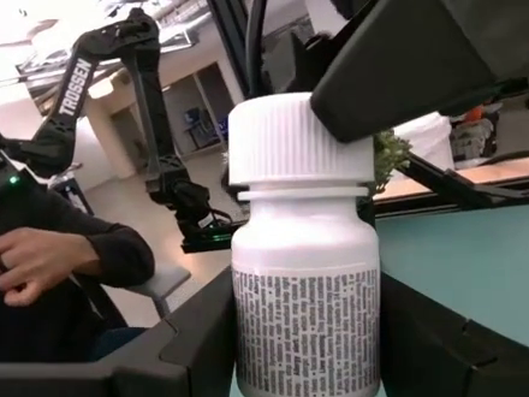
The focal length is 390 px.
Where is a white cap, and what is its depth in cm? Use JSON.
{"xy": [285, 149], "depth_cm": 7.7}
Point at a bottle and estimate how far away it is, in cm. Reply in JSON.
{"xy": [305, 258], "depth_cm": 7.7}
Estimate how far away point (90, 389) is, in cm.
3.4
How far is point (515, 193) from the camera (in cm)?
40.7
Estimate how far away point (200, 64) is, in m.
4.291
